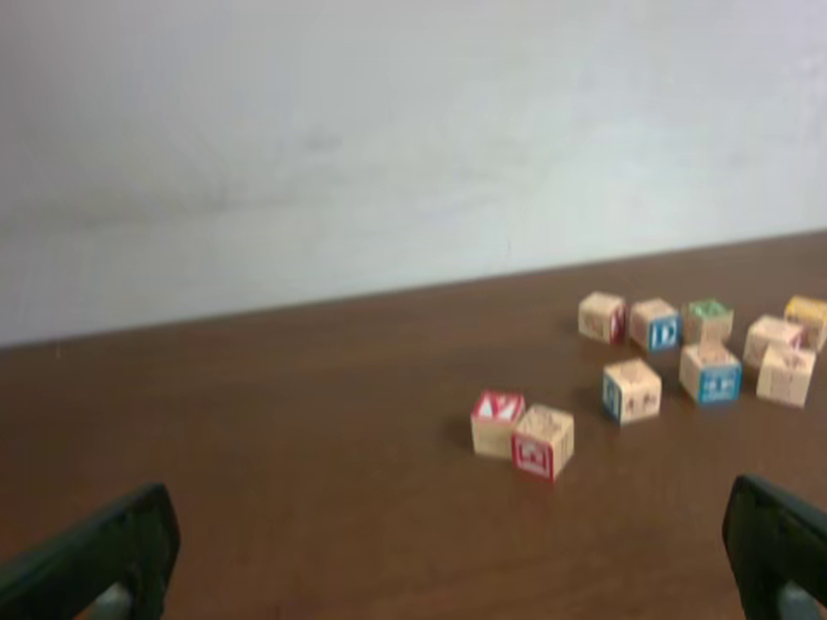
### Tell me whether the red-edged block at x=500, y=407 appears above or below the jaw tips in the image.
above

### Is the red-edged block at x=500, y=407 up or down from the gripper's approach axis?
down

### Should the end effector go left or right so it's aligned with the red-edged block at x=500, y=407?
right

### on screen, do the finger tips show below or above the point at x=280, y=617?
above

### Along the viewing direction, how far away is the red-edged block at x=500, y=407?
37.6 centimetres

